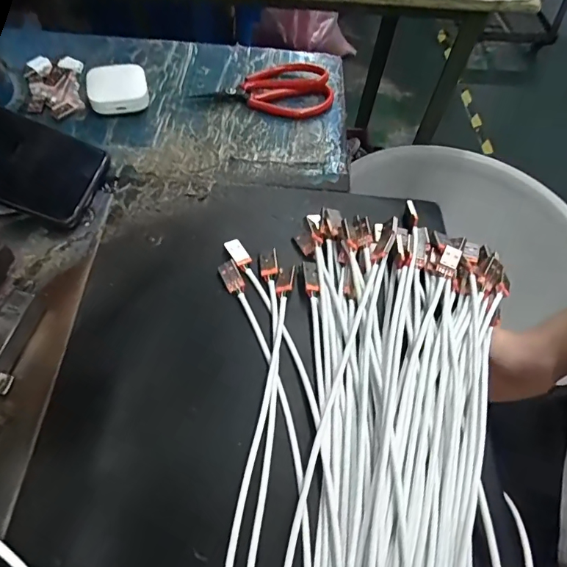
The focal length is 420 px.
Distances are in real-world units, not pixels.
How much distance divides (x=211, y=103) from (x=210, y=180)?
0.093 metres

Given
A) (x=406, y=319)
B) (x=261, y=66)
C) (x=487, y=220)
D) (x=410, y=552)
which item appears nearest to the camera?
(x=410, y=552)

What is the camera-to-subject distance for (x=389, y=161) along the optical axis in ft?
2.606

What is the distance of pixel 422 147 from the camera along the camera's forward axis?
2.728ft

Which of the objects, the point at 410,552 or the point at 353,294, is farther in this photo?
the point at 353,294

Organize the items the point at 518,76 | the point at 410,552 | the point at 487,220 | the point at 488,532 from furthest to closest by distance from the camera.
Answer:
the point at 518,76
the point at 487,220
the point at 488,532
the point at 410,552

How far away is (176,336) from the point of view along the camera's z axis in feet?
0.904

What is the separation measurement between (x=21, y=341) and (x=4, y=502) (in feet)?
0.294

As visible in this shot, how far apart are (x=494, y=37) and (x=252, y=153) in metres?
2.017

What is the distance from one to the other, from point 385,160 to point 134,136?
549 millimetres

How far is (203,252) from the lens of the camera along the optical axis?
11.82 inches

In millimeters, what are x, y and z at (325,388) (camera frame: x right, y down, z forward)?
(25, 63, 250)

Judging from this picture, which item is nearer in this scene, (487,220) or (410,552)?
(410,552)

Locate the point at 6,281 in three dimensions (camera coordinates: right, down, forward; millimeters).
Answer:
(-181, -1, 276)

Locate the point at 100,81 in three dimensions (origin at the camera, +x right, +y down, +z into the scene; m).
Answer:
(-0.156, -0.172, 0.358)

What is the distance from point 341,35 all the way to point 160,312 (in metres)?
2.067

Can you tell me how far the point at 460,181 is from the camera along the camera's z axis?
842 mm

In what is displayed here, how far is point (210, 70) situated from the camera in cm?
40.9

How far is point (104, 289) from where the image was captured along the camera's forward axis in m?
0.287

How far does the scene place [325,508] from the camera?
21.7 cm

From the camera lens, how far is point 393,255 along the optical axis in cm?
29.5

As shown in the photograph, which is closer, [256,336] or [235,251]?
[256,336]

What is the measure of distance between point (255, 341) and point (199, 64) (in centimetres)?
29.9
